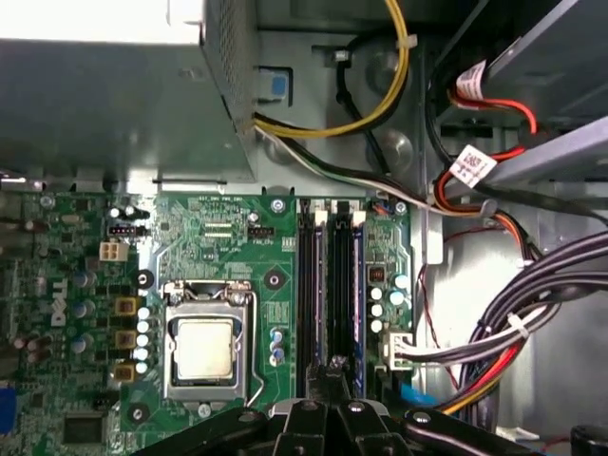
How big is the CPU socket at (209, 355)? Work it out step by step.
Actual size ≈ 6.6 cm
Edges: (209, 281), (209, 401)
Size in the image = 401 - 281 = 120 px
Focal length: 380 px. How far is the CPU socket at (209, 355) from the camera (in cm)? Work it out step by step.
Distance from the camera = focal length · actual size / size in the image = 380 · 6.6 / 120 = 20.9 cm
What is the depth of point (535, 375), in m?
0.240
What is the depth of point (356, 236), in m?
0.204
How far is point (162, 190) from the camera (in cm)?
22.2
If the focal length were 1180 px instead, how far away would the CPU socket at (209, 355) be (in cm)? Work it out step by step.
Distance from the camera = focal length · actual size / size in the image = 1180 · 6.6 / 120 = 64.9 cm
